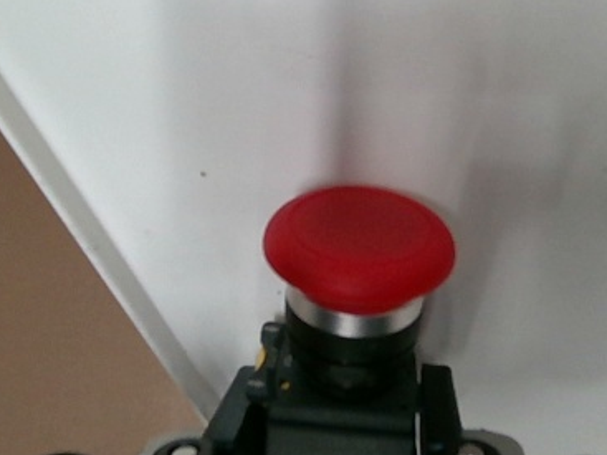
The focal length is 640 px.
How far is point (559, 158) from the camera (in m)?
0.143
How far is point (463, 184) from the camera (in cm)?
14.6
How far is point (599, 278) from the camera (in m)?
0.156
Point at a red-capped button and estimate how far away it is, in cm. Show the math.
Location: (364, 250)
Opposite edges: (265, 249), (454, 249)
Size in pixels = 454 - 265 = 189 px
Physical size ≈ 3.8 cm
Depth = focal length × physical size / size in pixels = 640 × 3.8 / 189 = 12.9 cm
